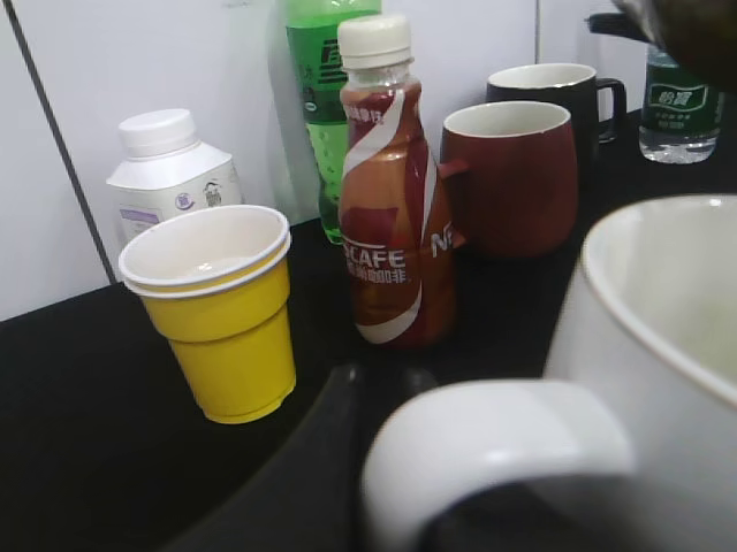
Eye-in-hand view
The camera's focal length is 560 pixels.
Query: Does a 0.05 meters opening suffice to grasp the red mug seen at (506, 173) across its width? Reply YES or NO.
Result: NO
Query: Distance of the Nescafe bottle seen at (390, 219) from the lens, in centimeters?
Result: The camera is 25.6 centimeters from the Nescafe bottle seen at (390, 219).
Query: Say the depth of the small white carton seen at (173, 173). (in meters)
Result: The camera is 0.292 meters from the small white carton seen at (173, 173).
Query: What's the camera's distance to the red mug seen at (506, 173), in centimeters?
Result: I'd say 33.1 centimeters.
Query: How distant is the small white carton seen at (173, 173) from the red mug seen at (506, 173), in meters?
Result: That's roughly 0.185 meters.
